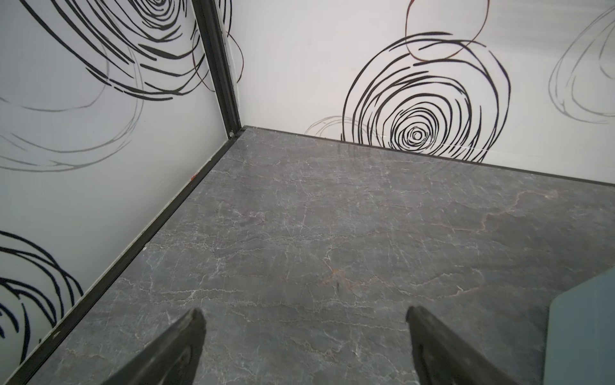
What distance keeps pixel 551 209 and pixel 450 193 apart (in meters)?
0.153

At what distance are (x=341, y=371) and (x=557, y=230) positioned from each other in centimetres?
37.8

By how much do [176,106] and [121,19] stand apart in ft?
0.418

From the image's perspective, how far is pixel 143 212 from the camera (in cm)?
35.8

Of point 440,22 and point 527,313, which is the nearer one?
point 527,313

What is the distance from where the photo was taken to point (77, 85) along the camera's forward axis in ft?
0.833

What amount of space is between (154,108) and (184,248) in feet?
0.736

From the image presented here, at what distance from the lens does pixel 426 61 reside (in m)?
0.393

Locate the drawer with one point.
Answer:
(582, 333)

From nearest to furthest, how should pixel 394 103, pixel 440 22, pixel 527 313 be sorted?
pixel 527 313 → pixel 440 22 → pixel 394 103

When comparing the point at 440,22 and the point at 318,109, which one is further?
the point at 318,109

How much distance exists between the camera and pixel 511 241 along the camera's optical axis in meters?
0.307

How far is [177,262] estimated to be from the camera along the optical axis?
28.2 centimetres

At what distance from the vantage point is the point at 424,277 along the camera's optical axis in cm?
27.0

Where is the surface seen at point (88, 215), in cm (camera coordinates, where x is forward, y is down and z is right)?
(28.6, 2.6, -28.9)

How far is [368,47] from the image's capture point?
40.1cm

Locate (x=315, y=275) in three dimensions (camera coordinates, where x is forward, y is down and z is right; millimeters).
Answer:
(272, 95, 12)

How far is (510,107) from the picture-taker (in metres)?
0.403
